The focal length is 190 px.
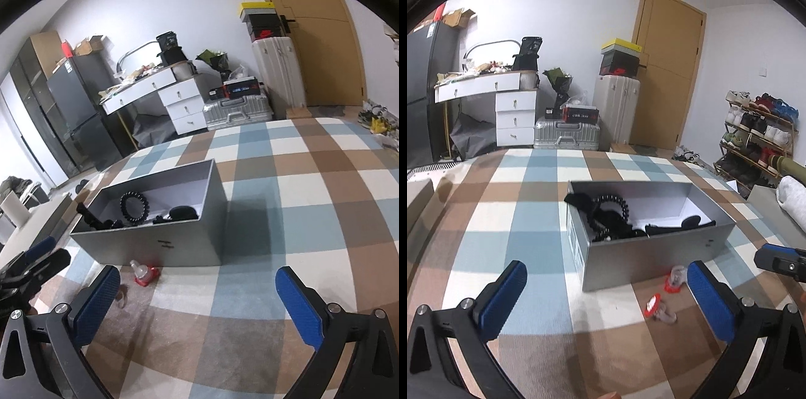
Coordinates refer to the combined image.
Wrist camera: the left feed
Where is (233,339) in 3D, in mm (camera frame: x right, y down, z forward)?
(27, 108, 117)

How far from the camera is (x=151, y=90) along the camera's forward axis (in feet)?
4.54

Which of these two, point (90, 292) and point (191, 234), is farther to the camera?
point (191, 234)

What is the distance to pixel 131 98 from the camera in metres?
1.46

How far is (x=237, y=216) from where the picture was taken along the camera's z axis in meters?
0.22

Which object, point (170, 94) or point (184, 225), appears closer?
point (184, 225)

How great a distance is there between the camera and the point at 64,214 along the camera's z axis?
0.37m

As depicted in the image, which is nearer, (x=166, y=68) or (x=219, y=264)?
(x=219, y=264)

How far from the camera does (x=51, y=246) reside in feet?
0.65

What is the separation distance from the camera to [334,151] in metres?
0.25

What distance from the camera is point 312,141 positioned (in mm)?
289

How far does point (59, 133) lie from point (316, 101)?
121.71 inches

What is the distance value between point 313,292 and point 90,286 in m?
0.11

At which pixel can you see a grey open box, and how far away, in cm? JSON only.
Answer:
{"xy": [163, 243], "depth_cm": 16.3}

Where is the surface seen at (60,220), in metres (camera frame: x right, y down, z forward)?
(-0.332, 0.043, 0.361)

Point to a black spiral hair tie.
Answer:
[134, 205]

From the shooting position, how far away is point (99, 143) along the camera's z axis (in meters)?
1.84

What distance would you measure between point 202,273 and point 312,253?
109mm

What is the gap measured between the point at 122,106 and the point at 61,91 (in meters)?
0.83
